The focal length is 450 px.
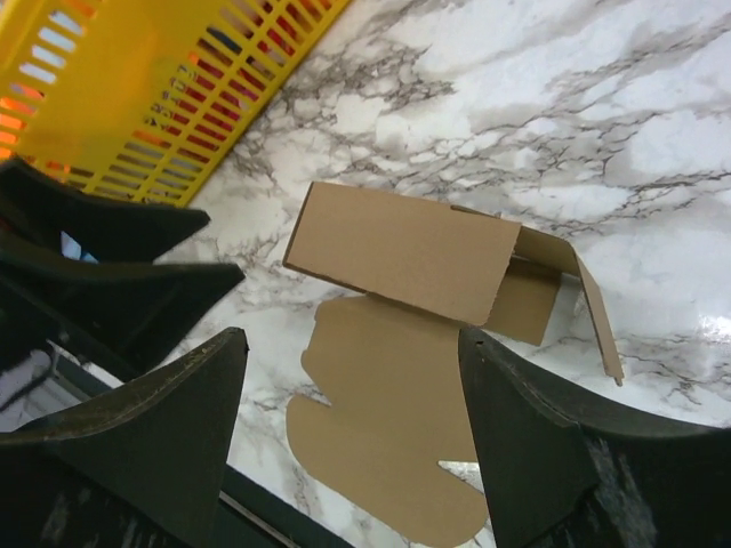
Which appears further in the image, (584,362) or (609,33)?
(609,33)

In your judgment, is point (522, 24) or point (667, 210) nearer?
point (667, 210)

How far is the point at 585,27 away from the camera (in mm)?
324

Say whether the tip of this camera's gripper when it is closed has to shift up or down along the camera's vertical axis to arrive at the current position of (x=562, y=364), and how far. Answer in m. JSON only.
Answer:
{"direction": "down", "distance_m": 0.038}

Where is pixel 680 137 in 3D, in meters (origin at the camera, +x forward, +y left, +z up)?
(0.280, -0.197, 0.088)

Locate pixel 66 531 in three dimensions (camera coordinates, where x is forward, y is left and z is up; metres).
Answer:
(0.064, 0.044, -0.037)

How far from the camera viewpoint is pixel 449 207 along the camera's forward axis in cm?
24.2

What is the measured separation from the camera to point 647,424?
6.7cm

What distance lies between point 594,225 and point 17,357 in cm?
35.3

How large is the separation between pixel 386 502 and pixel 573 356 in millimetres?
176

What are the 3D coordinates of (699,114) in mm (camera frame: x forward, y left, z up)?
(276, -206, 101)

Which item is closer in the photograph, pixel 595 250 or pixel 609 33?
pixel 595 250

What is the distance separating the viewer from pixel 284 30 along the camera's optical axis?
43.7 cm

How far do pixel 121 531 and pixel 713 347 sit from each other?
296 millimetres

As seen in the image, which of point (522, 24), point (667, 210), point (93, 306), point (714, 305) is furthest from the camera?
point (522, 24)

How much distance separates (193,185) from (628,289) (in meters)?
0.453

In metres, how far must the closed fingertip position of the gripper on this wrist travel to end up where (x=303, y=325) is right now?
0.271

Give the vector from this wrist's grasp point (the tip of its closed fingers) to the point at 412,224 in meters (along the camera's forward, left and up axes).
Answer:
(0.103, -0.031, 0.049)

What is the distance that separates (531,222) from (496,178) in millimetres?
45

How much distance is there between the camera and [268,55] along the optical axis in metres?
0.452

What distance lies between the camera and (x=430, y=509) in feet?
1.050

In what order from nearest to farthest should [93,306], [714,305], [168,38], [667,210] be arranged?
[93,306]
[714,305]
[667,210]
[168,38]

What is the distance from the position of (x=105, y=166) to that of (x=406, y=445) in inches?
15.05

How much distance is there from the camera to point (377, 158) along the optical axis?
403 millimetres

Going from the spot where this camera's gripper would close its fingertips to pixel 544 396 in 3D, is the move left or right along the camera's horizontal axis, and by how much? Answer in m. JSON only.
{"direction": "right", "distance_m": 0.040}

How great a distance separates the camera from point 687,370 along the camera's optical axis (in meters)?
0.256

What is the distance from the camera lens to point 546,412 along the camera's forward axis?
0.255ft
